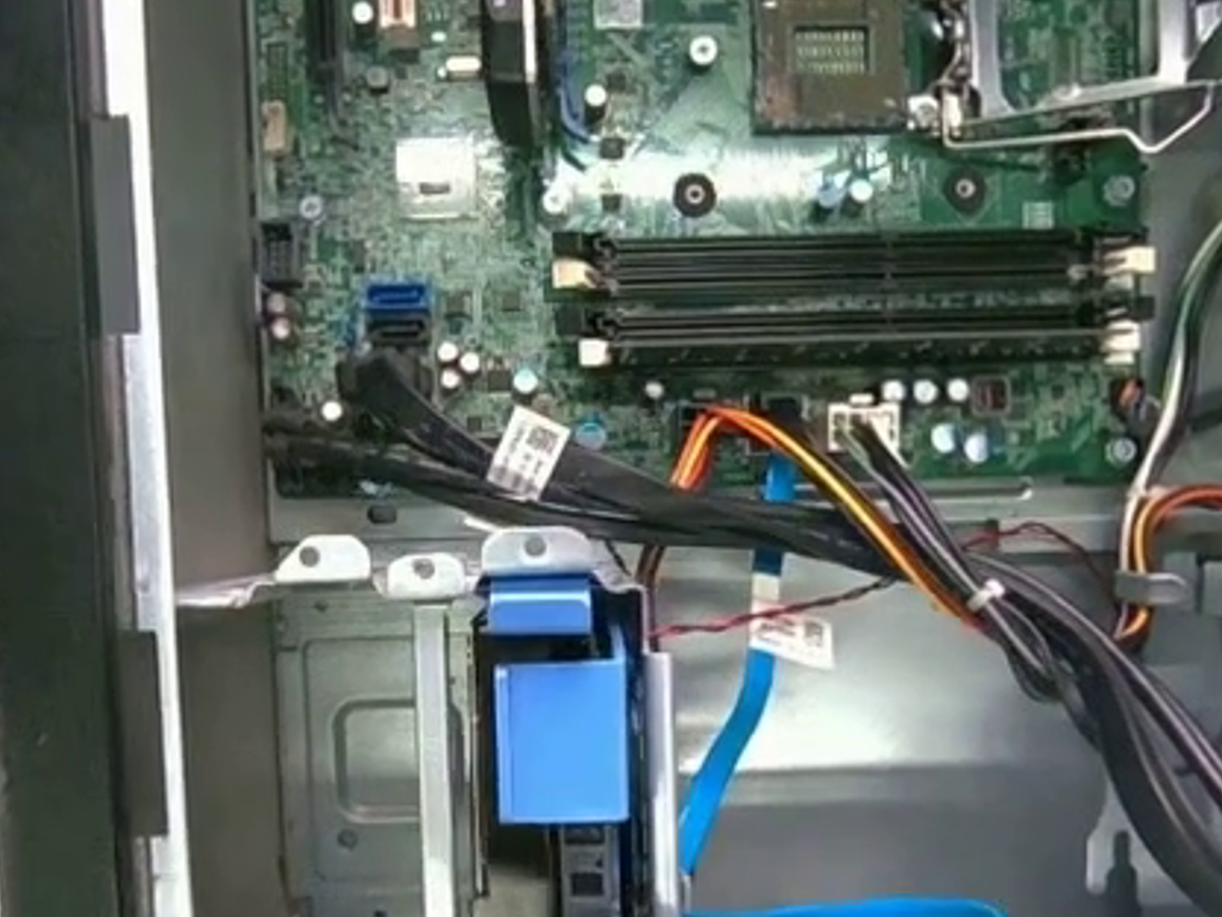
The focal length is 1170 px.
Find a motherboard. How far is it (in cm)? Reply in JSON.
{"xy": [606, 154], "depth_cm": 32.1}
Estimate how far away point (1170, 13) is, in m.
0.298
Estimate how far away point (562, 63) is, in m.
0.306
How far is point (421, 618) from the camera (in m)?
0.191
